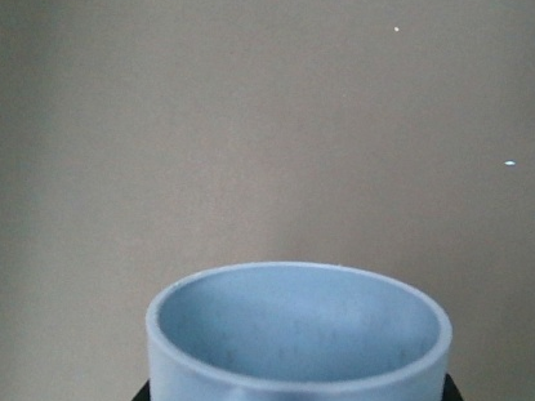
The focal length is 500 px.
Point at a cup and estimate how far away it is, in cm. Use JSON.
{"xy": [277, 384], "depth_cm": 10.7}
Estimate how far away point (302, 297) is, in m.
0.175
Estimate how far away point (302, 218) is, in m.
0.509
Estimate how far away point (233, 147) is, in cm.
48.9
